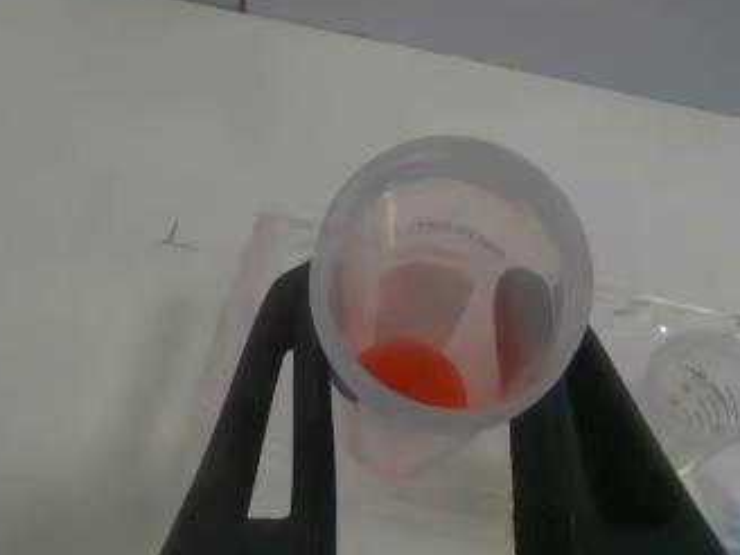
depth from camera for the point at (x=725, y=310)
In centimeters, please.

Estimated at 34.1 cm.

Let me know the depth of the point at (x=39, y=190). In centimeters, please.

I'd estimate 34.3 cm.

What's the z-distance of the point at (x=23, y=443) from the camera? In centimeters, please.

Approximately 28.0 cm.

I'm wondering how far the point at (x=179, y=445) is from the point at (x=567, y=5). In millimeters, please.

The distance is about 280 mm.

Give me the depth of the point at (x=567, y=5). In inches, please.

Maybe 14.7 in.

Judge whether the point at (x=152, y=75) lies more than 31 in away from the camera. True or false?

False.

